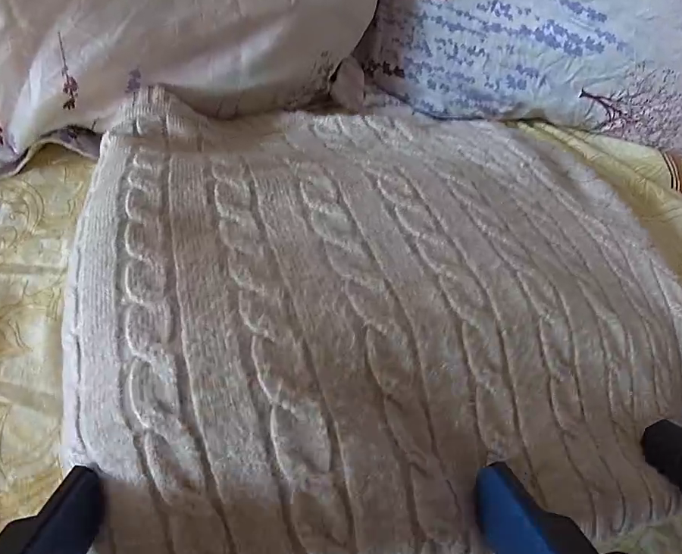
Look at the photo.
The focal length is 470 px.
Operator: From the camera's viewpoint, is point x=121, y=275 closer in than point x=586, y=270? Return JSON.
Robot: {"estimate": true}
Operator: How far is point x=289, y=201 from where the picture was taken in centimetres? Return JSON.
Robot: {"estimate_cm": 15.7}
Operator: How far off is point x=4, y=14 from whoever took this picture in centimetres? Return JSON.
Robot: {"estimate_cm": 14.8}
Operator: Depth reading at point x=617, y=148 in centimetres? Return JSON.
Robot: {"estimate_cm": 34.9}
